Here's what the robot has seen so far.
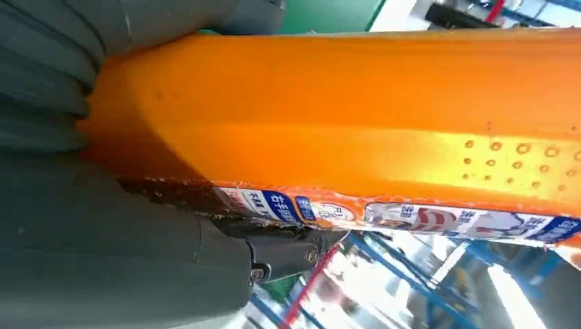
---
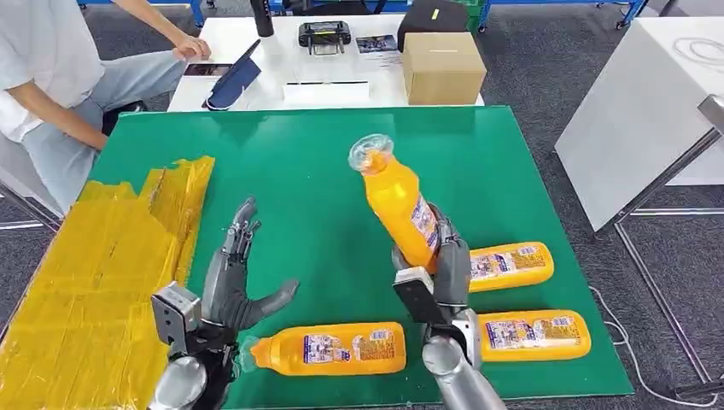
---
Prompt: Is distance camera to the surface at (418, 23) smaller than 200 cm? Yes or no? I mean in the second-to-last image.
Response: Yes

